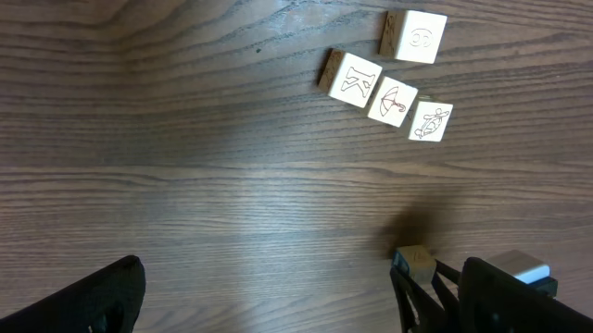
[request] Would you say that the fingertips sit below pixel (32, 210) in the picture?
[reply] yes
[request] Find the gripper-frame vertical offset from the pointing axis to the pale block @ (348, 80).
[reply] 3.6 centimetres up
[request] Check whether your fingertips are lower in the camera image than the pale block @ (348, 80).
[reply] yes
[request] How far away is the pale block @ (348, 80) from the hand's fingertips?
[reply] 14.4 centimetres
